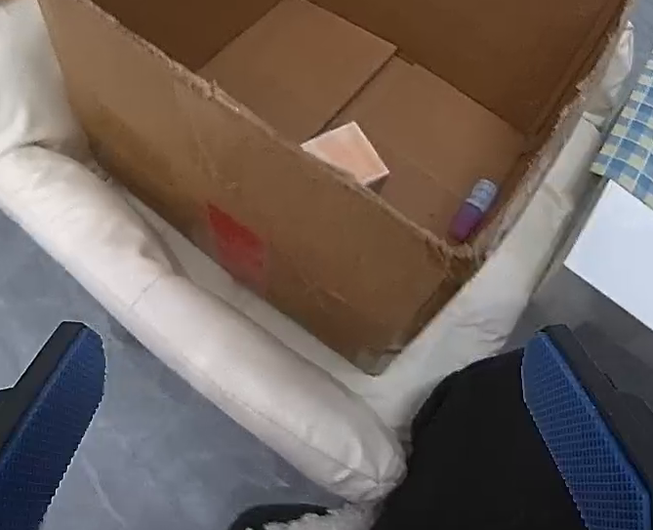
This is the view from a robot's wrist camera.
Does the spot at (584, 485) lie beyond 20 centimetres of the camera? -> No
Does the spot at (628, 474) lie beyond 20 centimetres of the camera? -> No
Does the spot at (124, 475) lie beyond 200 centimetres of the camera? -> No
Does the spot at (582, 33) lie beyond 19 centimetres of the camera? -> Yes
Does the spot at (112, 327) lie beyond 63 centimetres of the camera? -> Yes
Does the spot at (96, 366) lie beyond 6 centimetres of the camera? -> Yes
